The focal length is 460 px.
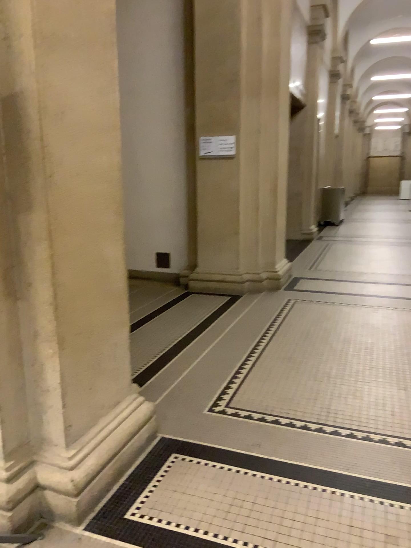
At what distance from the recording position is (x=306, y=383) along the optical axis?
306 centimetres

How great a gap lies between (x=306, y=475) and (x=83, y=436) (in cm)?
103

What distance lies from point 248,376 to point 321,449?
91cm

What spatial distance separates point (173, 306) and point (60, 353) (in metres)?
3.18

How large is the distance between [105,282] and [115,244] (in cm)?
19

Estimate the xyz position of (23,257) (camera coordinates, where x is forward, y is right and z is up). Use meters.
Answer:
(1.74, -0.70, 0.06)

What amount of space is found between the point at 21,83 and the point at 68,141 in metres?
0.25

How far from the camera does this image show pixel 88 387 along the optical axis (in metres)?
2.00

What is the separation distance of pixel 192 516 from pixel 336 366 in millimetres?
1787

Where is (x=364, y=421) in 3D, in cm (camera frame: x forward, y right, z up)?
(258, 89, -84)

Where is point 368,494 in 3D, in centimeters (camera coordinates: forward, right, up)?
(200, 71, -97)

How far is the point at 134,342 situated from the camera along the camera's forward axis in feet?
12.7

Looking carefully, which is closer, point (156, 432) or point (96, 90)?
point (96, 90)

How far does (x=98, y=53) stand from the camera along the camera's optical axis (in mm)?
1901

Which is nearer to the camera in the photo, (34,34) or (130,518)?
(34,34)

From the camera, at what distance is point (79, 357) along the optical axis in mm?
1922

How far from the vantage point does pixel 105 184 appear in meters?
2.02

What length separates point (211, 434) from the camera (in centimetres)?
246

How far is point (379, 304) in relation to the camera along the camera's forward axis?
4.90 meters

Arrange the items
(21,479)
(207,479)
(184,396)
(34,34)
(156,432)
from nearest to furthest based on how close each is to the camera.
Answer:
(34,34), (21,479), (207,479), (156,432), (184,396)

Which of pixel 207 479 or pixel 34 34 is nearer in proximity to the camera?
pixel 34 34

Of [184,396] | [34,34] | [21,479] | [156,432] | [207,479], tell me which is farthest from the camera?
[184,396]

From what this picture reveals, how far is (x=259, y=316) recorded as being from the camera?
4523 mm
